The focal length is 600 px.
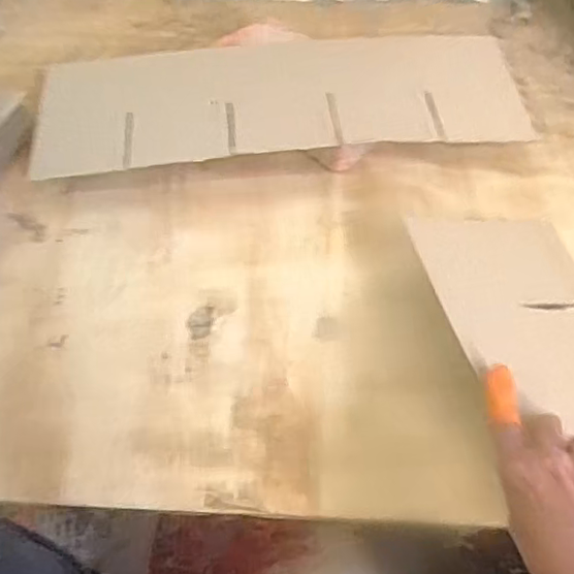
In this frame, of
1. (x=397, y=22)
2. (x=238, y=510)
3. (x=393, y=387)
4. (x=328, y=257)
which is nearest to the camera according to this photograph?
(x=238, y=510)

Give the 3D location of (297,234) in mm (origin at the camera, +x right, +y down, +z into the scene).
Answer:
(12, -59, 681)

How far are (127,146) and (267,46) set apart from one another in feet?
0.735

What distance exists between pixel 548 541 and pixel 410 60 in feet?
1.889

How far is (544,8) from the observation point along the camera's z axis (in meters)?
0.894

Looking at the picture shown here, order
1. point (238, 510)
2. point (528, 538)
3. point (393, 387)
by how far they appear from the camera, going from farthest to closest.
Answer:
point (393, 387) → point (238, 510) → point (528, 538)

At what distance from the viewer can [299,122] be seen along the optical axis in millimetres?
693

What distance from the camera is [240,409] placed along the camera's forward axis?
571 mm

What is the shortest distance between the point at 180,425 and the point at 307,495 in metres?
0.133

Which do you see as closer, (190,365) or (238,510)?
(238,510)

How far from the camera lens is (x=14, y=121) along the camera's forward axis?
2.372 feet

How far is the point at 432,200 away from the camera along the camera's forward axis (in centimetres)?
71.0

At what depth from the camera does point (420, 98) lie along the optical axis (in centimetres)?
72.1

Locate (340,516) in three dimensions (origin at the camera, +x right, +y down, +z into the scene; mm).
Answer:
(46, 198, 520)

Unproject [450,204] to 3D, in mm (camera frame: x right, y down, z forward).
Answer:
(192, -96, 709)

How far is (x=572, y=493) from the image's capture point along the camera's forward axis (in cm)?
38.5

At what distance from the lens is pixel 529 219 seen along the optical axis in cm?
69.5

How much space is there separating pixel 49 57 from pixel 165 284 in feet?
1.375

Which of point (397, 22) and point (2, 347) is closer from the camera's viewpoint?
point (2, 347)

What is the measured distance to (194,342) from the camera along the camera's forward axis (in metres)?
0.608

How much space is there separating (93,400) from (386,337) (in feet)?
0.955

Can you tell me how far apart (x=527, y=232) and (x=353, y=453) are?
0.324 meters

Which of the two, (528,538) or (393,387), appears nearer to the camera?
(528,538)
